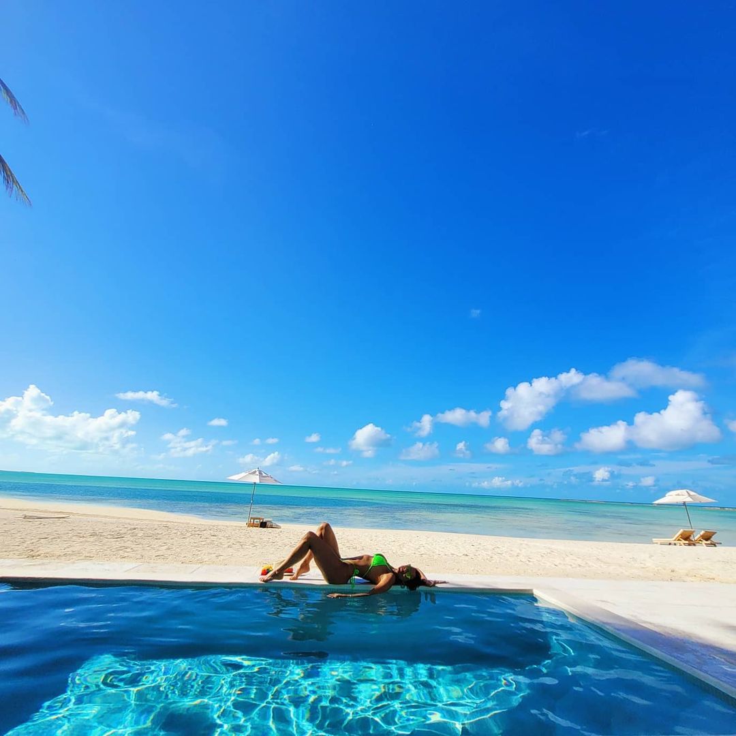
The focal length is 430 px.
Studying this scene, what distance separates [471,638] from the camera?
5484 millimetres

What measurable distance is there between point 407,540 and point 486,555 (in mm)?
4300

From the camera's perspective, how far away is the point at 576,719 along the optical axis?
12.3ft

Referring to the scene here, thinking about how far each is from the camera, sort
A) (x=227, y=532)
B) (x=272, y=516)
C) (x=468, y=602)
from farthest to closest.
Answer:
1. (x=272, y=516)
2. (x=227, y=532)
3. (x=468, y=602)

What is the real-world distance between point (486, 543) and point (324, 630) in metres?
13.5

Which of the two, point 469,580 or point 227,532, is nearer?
point 469,580

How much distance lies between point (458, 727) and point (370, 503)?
204 ft

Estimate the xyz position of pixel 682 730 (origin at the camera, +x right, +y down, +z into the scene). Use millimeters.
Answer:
(2544, 2930, 3486)

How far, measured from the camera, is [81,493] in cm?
4925

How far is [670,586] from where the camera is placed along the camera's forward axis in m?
8.45

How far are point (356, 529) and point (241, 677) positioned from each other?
17.7 metres

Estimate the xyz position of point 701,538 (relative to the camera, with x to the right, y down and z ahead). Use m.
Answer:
(15.94, 8.12, 20.59)

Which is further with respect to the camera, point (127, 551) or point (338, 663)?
point (127, 551)

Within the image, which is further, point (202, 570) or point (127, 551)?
point (127, 551)

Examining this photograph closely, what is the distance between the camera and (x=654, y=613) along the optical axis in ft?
20.8

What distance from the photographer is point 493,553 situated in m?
14.1

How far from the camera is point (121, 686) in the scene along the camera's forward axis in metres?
3.93

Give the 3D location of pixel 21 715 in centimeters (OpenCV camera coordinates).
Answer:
(-267, 268, 333)

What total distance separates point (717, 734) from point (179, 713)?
432cm

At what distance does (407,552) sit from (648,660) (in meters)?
9.13

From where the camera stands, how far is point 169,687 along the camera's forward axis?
155 inches

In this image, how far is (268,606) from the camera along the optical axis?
6.15 m

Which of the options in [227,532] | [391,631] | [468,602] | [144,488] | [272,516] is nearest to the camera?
[391,631]
